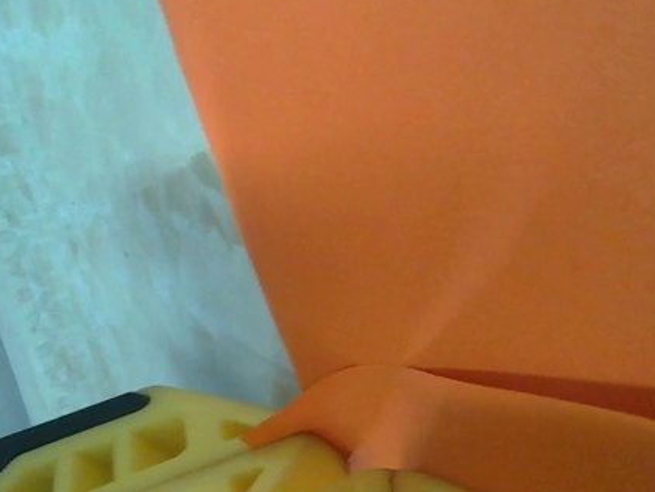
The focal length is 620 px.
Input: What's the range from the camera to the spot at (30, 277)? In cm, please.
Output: 34.0 cm
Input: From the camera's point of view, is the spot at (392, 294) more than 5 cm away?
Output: yes
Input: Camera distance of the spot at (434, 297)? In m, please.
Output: 0.080 m
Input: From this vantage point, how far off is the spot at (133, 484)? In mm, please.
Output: 107 mm
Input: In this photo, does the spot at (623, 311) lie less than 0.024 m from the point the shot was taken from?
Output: no
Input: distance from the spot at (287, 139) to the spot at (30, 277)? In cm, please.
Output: 28.7 cm
